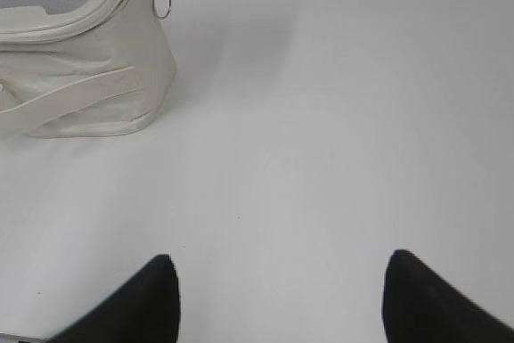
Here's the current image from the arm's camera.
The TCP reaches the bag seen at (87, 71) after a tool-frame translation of 16.1 centimetres left, 1.6 centimetres up and 29.2 centimetres forward.
